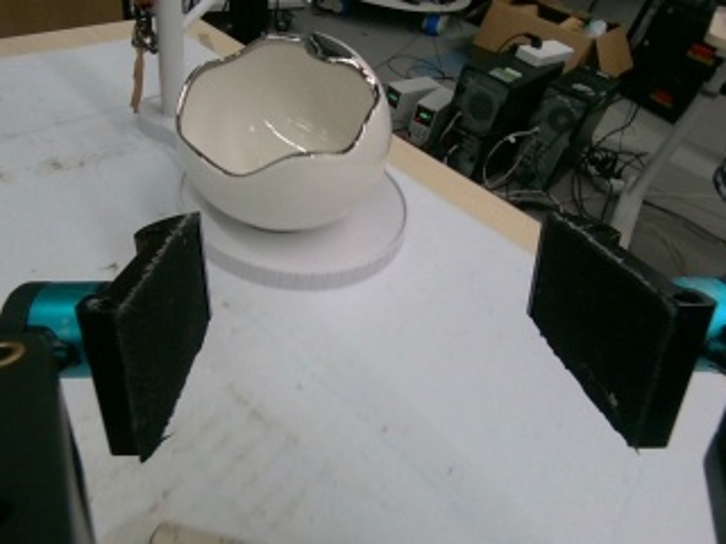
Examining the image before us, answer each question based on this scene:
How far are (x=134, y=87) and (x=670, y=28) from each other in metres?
2.627

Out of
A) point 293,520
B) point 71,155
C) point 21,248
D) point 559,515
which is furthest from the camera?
point 71,155

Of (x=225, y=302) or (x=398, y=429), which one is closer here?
(x=398, y=429)

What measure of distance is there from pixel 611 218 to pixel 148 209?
5.300 feet

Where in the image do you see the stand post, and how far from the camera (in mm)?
[171,51], 369 mm

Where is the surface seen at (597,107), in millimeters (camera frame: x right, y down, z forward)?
(714, -503, 1548)

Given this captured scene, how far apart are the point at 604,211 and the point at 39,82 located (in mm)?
1650

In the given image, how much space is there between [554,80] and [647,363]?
1.693m

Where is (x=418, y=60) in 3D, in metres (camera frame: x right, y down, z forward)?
(0.266, -1.030, 2.409)

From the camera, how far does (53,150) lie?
0.360 m

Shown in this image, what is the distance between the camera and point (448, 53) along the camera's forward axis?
2.543 metres

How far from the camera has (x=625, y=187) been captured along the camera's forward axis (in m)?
1.715

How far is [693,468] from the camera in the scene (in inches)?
11.06

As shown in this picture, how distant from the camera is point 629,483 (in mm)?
266

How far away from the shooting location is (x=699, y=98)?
1437 mm

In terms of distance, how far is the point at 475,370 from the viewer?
29.7 centimetres

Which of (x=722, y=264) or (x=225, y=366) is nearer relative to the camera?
(x=225, y=366)

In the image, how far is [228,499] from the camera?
0.215 m
